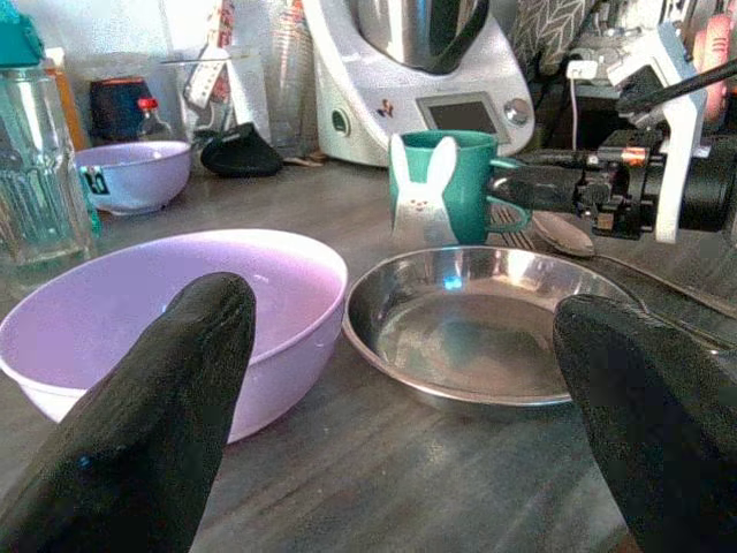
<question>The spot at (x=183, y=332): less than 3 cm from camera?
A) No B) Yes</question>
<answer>A</answer>
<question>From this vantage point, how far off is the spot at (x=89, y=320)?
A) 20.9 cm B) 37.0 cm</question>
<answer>A</answer>
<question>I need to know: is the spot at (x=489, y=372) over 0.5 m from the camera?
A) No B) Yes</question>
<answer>A</answer>
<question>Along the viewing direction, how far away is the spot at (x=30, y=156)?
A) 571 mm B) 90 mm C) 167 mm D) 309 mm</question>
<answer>D</answer>
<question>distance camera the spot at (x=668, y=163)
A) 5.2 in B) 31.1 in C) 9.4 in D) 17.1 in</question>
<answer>C</answer>
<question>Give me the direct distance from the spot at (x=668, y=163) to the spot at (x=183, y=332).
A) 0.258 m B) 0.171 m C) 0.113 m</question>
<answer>A</answer>
